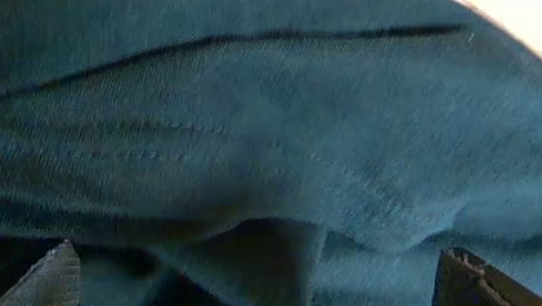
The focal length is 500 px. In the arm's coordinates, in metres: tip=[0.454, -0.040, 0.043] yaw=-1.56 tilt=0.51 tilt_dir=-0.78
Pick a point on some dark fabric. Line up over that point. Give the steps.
Dark fabric: pixel (238, 113)
Where the gripper would land: (211, 217)
Offset right in the image: about 0.006 m
Offset up in the image: about 0.026 m
Image right, in the arm's axes = (cos(yaw), sin(yaw)) = (cos(-1.56), sin(-1.56)) = (0.011, -1.000)
Image up, in the arm's axes = (-sin(yaw), cos(yaw)) = (1.000, 0.011)
Move = offset right * image right + offset up * image up = 0.006 * (0.011, -1.000) + 0.026 * (1.000, 0.011) = (0.026, -0.006) m
New position = tip + move = (0.454, -0.040) + (0.026, -0.006) = (0.480, -0.046) m
Length of the move = sqrt(0.026^2 + (-0.006)^2) = 0.027 m
Already lined up (within 0.02 m)? 0.027 >= 0.02, so no
